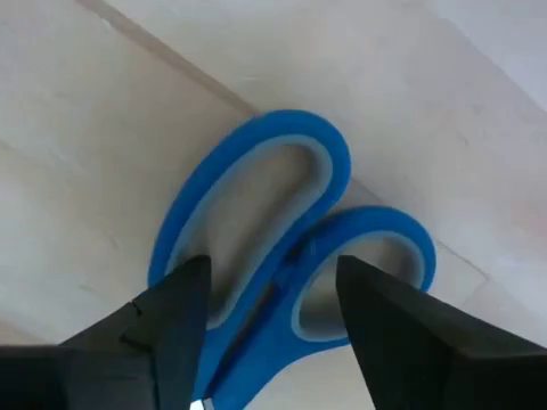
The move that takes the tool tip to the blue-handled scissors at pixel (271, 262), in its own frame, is 0.1cm to the left, 0.4cm up and 0.3cm back.
